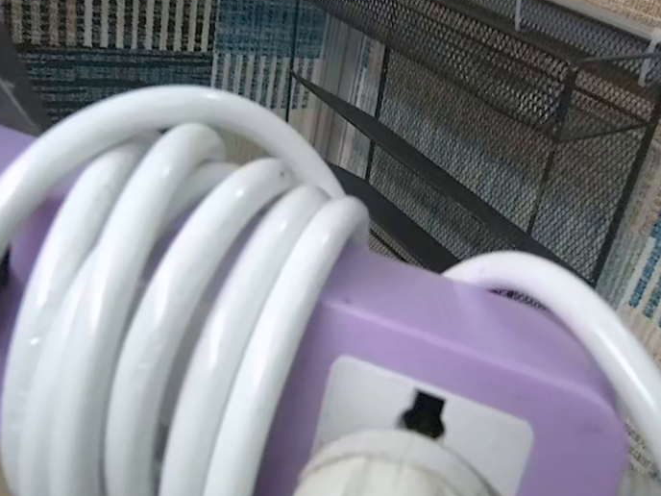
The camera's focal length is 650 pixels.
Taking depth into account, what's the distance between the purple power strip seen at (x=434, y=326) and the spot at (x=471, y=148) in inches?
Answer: 22.7
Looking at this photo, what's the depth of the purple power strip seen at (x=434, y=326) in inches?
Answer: 4.2
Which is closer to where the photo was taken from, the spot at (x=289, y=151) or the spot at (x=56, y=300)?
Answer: spot at (x=56, y=300)
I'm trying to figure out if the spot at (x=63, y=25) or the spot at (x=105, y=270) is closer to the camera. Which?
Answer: spot at (x=105, y=270)
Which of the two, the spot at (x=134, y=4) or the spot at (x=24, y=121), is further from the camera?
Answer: spot at (x=134, y=4)
